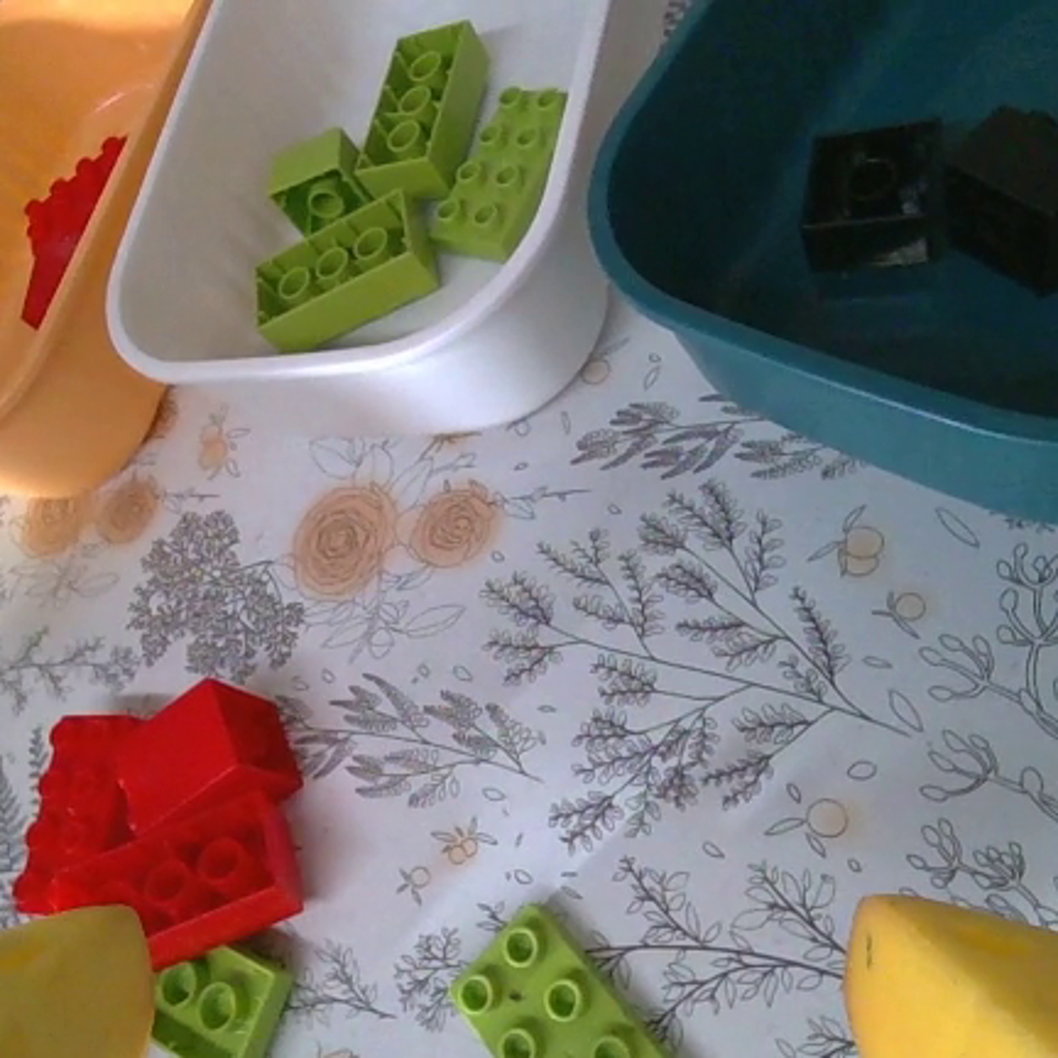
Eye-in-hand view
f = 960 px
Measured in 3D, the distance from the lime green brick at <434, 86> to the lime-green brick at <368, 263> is 77 millimetres.
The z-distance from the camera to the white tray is 368 millimetres.
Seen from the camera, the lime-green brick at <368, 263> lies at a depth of 324 millimetres.
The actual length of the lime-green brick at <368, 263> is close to 66 millimetres.
